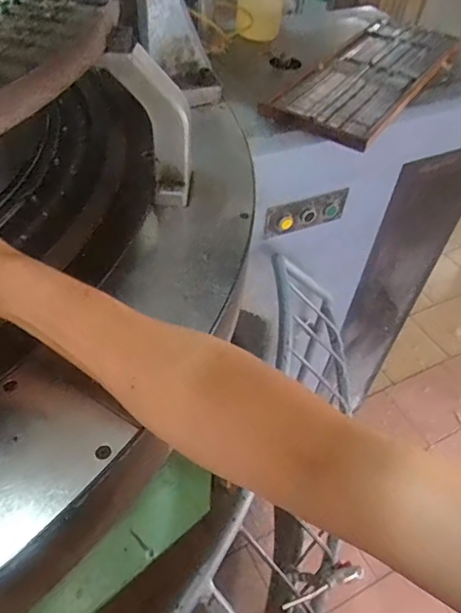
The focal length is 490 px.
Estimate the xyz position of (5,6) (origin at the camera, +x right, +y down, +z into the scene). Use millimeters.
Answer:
(-203, -271, 435)

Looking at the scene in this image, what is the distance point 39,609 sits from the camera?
3.458 feet

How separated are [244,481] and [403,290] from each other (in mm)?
1036

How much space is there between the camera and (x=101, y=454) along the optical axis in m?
0.355

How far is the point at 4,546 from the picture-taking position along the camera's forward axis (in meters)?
0.312

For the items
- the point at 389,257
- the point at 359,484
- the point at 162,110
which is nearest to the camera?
the point at 359,484

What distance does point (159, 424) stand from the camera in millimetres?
350

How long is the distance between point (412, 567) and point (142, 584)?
1185mm

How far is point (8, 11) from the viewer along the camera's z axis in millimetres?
428

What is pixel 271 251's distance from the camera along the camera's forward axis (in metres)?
0.877

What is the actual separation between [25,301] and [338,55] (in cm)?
77.7

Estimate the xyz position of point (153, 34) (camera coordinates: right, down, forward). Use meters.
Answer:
(-0.109, -0.383, 0.682)

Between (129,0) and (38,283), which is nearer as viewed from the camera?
(38,283)

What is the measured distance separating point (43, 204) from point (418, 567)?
18.82 inches

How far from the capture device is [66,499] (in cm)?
33.4

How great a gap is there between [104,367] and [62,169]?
1.081 feet

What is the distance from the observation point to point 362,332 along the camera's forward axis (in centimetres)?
129.3

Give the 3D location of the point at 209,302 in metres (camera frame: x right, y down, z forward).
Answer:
(-0.020, -0.003, 0.460)

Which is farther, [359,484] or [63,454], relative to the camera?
[63,454]

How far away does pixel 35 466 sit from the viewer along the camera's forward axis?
1.154 feet

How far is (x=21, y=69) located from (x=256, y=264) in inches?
23.60

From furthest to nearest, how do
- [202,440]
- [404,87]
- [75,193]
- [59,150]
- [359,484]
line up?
[404,87]
[59,150]
[75,193]
[202,440]
[359,484]

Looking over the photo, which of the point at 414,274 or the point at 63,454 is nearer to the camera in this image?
the point at 63,454
